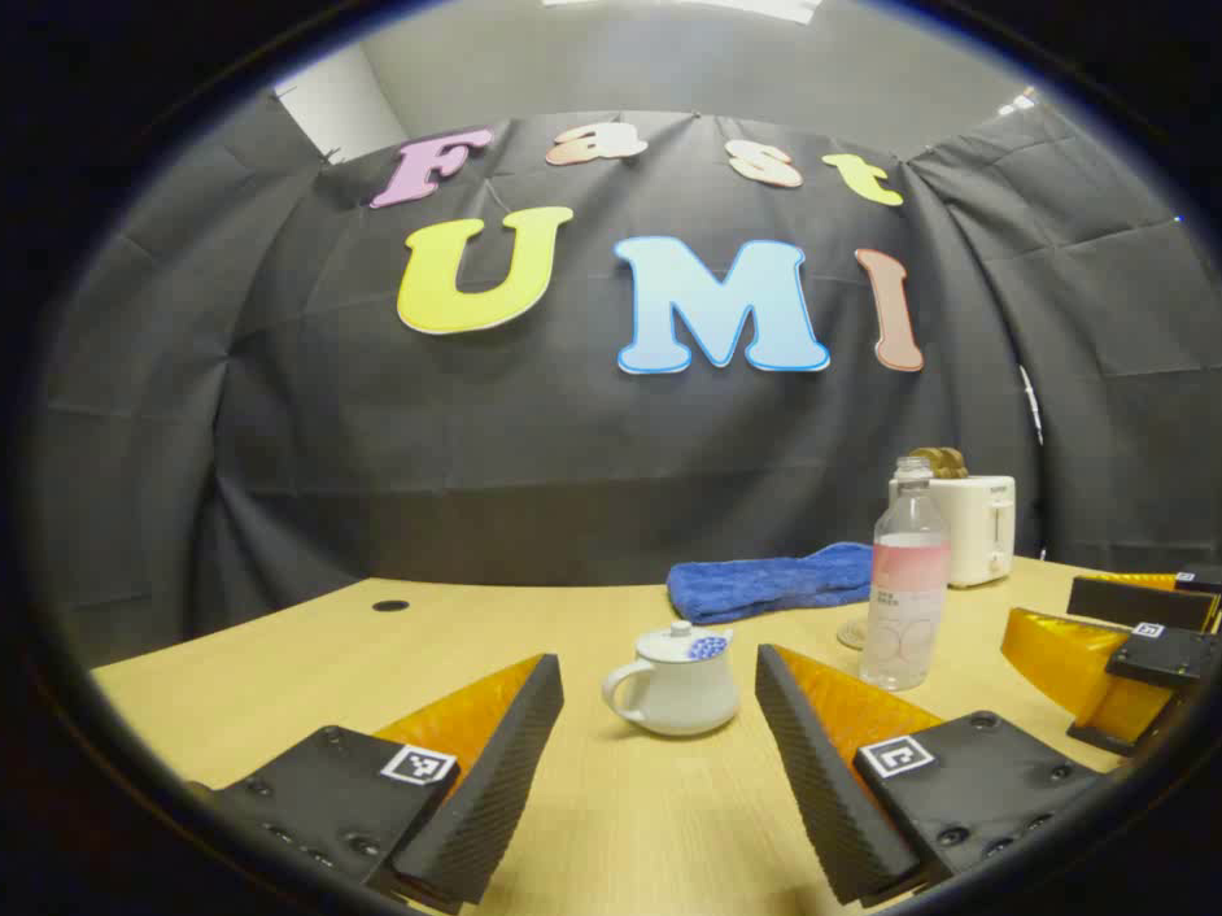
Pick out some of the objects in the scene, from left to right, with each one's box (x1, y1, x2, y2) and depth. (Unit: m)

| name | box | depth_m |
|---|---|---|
| yellow letter U | [397, 206, 573, 333] | 0.660 |
| white ceramic teapot | [602, 619, 739, 736] | 0.248 |
| blue letter M | [615, 236, 830, 374] | 0.697 |
| blue towel | [667, 542, 872, 625] | 0.527 |
| brown letter I | [855, 249, 924, 371] | 0.706 |
| clear plastic bottle | [860, 458, 950, 690] | 0.260 |
| white toaster | [929, 476, 1016, 588] | 0.448 |

